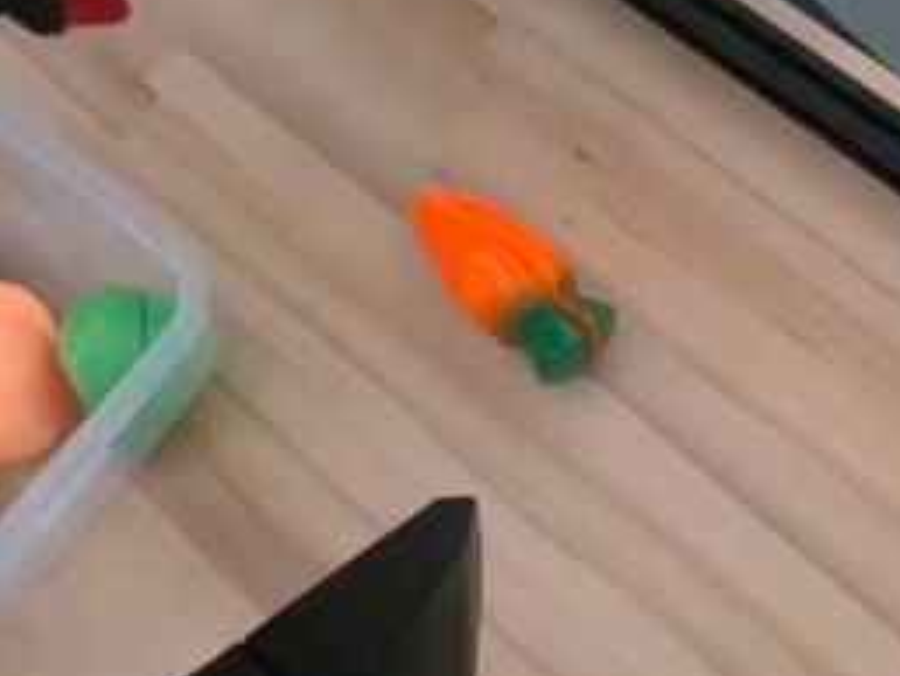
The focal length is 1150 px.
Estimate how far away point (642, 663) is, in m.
0.396
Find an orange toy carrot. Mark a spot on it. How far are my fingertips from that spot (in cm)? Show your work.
Where the fingertips would meet: pixel (711, 556), depth ~ 10.9 cm
Orange toy carrot: pixel (506, 274), depth ~ 40.9 cm
Forward = object depth - fingertip depth = 40.9 - 10.9 = 30.0 cm
Right of the fingertips ~ -4.4 cm
Down from the fingertips ~ -4.9 cm
Straight-line distance = sqrt(forward**2 + right**2 + down**2) = sqrt(30.0**2 + (-4.4)**2 + (-4.9)**2) = 30.7 cm
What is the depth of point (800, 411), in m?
0.418
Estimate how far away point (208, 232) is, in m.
0.462
